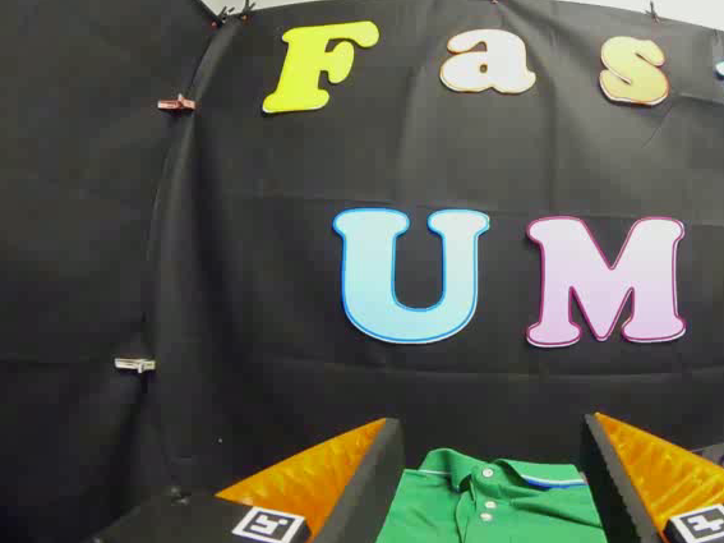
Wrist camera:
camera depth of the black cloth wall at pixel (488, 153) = 33.6 inches
